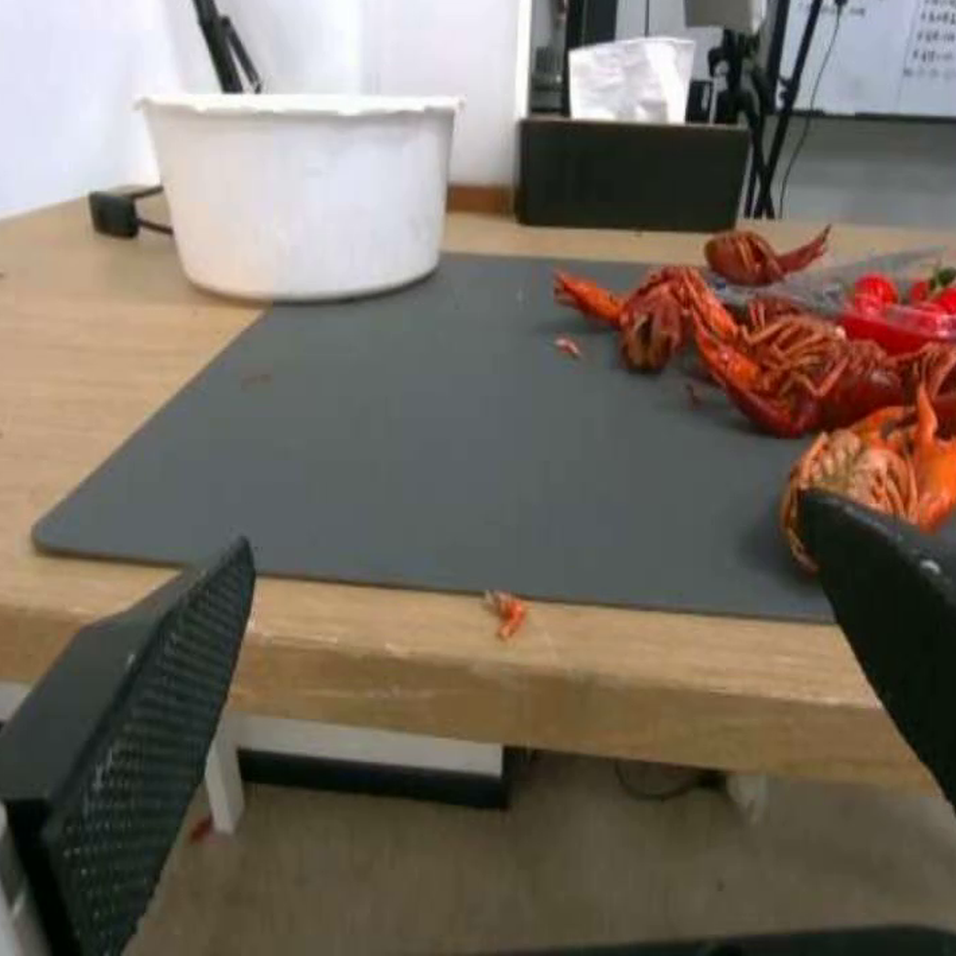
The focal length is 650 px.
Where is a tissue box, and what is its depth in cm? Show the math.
Pixel: (590, 173)
Opposite edges: (520, 169), (742, 181)
Size in pixels = √((742 - 520)² + (181 - 169)²) = 222 px
Physical size ≈ 22.7 cm
Distance = focal length × physical size / size in pixels = 650 × 22.7 / 222 = 66.5 cm
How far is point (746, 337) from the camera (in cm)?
32.3
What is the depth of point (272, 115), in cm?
36.9
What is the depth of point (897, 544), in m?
0.091
